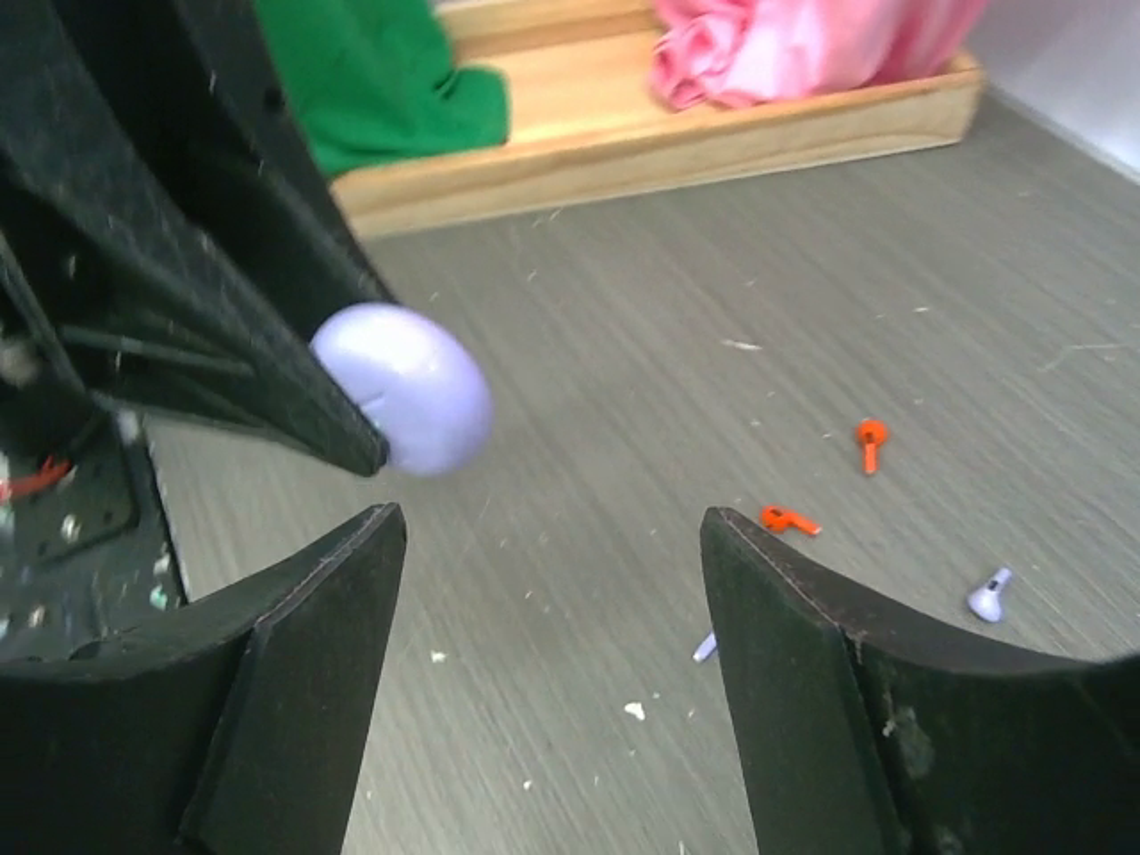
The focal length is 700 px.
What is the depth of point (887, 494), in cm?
39.6
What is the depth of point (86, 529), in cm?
42.2
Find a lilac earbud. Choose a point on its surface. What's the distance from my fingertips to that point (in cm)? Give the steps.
Where the fingertips would meet: at (550, 519), depth ≈ 14.9 cm
Lilac earbud: at (414, 382), depth ≈ 16.0 cm
Forward = object depth - fingertip depth = 16.0 - 14.9 = 1.1 cm
Right of the fingertips ≈ -3.1 cm
Down from the fingertips ≈ -3.0 cm
Distance = √(forward² + right² + down²) = √(1.1² + (-3.1)² + (-3.0)²) = 4.5 cm
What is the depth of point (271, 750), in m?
0.084
